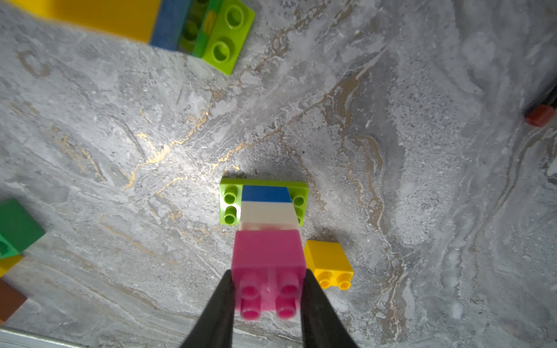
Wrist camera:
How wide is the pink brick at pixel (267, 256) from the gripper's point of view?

31 mm

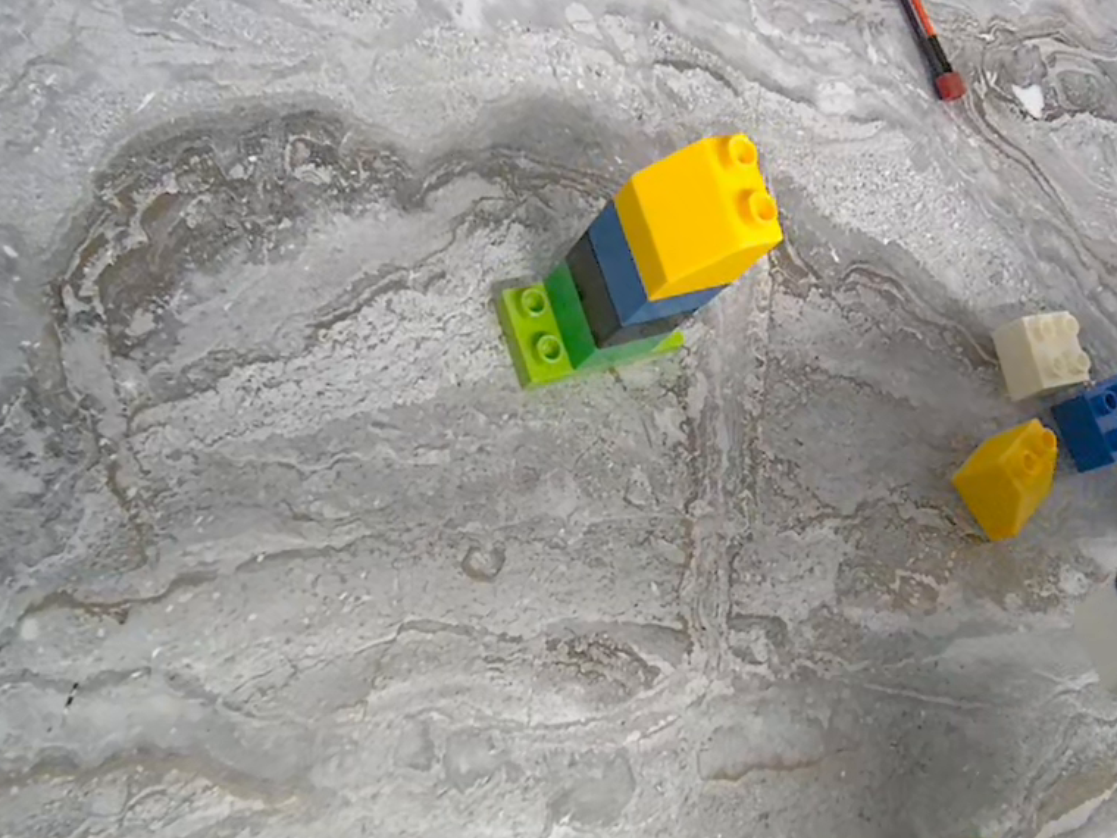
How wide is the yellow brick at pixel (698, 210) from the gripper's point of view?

41 mm

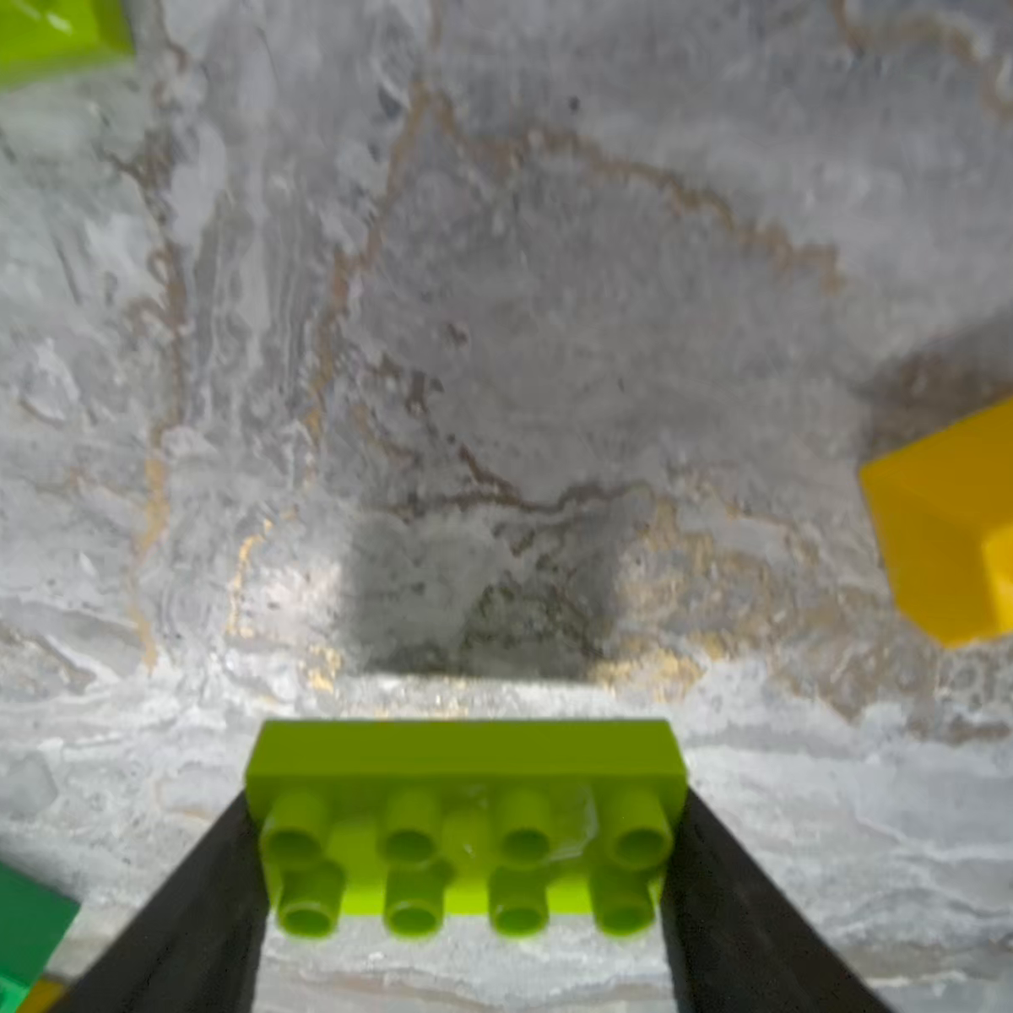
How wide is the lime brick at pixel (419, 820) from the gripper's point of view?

30 mm

